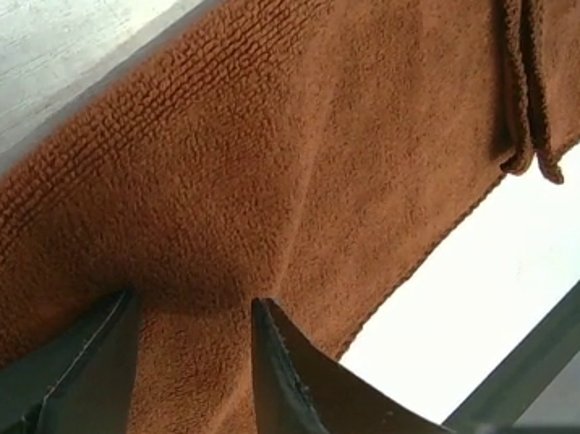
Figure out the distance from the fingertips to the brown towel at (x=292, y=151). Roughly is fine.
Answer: ~5 cm
